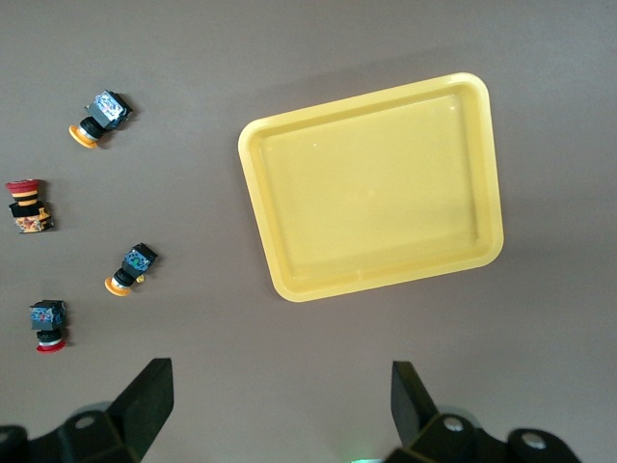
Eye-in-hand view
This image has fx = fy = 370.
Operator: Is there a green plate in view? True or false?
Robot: False
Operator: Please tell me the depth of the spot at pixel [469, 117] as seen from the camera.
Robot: Close to 0.502 meters.
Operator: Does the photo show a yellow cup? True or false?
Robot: False
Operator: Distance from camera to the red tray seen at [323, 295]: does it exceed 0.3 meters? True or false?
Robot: This photo doesn't show any red tray.
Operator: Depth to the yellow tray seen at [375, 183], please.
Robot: Looks like 0.533 meters.
